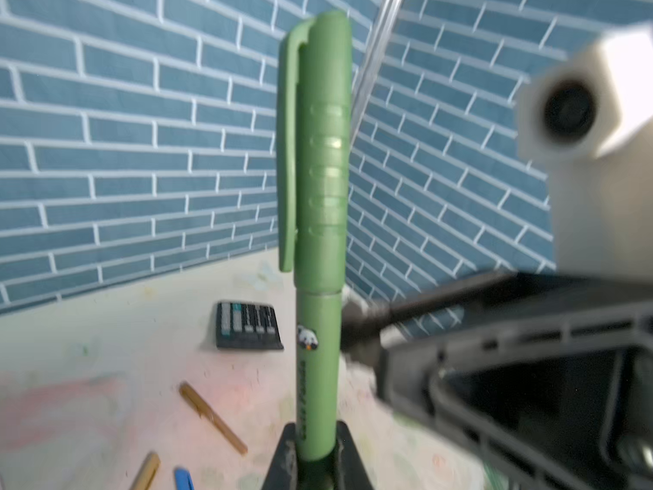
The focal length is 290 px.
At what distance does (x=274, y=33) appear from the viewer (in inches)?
21.06

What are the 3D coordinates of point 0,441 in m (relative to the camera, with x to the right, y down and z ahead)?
(-0.388, 0.217, 0.310)

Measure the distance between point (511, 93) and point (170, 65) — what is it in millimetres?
596

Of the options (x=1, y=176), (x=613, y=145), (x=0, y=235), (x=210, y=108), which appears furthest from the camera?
(x=210, y=108)

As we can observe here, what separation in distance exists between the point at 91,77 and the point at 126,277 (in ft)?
1.079

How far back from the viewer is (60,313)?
18.02 inches

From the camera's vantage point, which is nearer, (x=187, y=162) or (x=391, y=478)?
(x=391, y=478)

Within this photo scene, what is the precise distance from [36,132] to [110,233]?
172 millimetres

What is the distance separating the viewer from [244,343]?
51.3 cm

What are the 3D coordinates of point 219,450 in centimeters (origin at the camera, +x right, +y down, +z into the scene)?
(-15.1, 27.1, 38.5)

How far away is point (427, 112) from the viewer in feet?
2.253

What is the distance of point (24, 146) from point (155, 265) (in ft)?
0.918

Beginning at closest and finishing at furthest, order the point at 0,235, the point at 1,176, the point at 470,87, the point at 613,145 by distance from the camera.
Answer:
the point at 613,145 < the point at 1,176 < the point at 0,235 < the point at 470,87

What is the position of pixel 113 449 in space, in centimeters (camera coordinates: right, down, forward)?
(-27.3, 24.5, 34.3)

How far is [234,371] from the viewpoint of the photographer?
1.601ft

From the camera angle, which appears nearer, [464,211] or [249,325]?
[249,325]

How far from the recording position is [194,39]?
17.59 inches

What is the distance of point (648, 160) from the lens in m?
0.086

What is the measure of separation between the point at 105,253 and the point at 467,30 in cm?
79.0

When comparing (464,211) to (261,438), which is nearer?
(261,438)

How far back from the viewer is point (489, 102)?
609mm

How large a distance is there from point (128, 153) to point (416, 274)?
0.661 m

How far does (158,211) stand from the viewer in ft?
1.760
